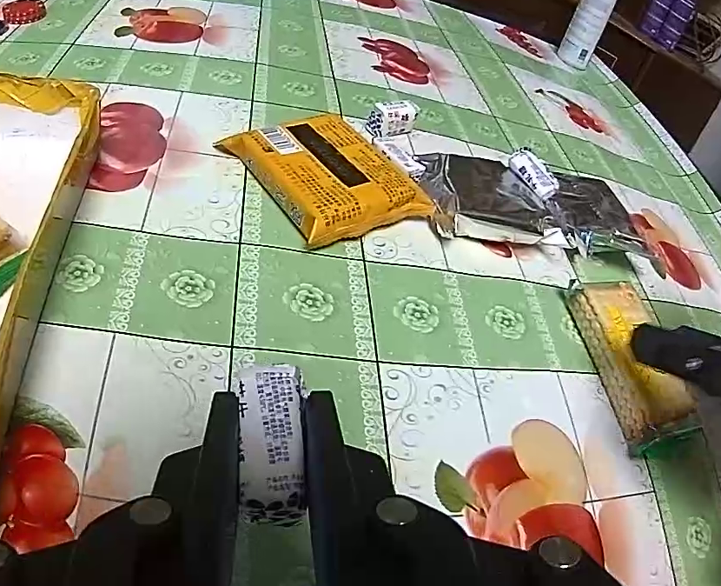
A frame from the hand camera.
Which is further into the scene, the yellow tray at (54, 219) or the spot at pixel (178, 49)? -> Out of the yellow tray at (54, 219) and the spot at pixel (178, 49), the one further from the camera is the spot at pixel (178, 49).
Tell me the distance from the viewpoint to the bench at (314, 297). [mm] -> Seen from the camera, the bench at (314, 297) lies at a depth of 235 millimeters.
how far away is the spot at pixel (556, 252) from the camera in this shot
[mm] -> Relative to the camera, the spot at pixel (556, 252) sits at a depth of 321 millimeters.
